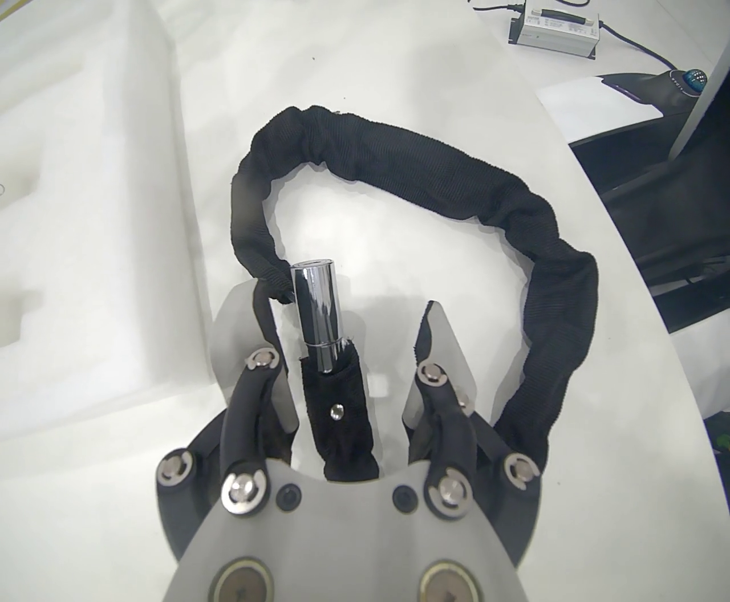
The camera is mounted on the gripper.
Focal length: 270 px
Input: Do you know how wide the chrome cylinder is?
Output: 1.7 cm.
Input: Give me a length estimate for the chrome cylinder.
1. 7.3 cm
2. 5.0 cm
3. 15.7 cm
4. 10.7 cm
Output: 2
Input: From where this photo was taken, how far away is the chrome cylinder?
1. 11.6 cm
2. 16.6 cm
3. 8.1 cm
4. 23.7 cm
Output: 1
